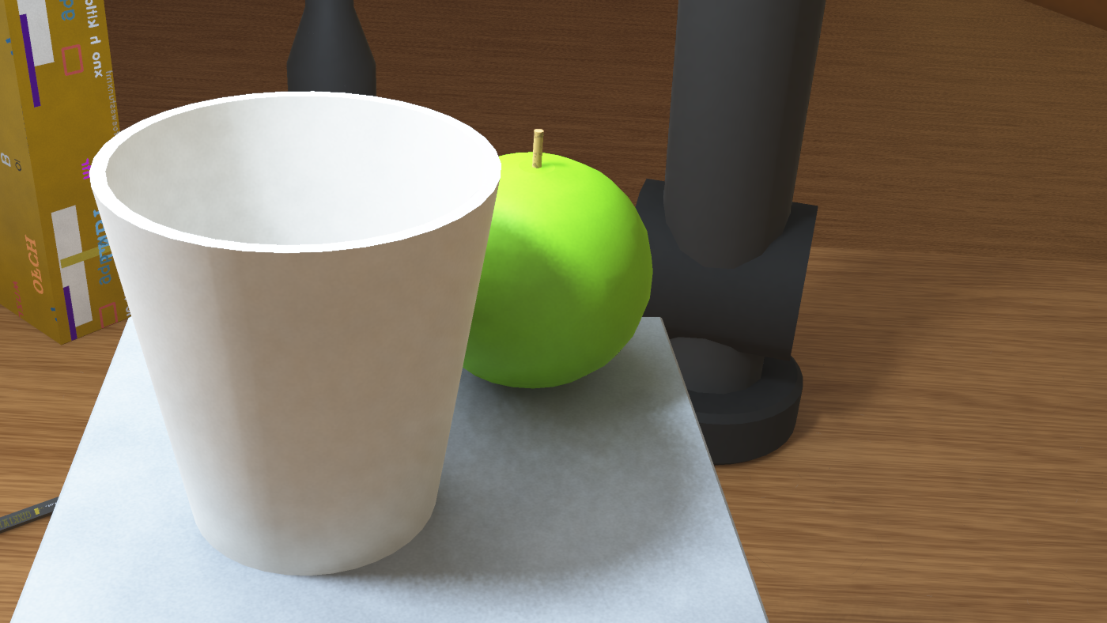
> What's the z-distance of the cup at (307, 334) from the camera?
1: 5.4 inches 2: 9.1 inches 3: 3.2 inches
2
> Pick the nearer of point (443, 59) and point (421, 278).
1: point (421, 278) 2: point (443, 59)
1
> How far is the cup at (307, 334) away from point (354, 539)?
1: 4.9 inches 2: 2.4 inches 3: 7.1 inches 4: 3.4 inches
2
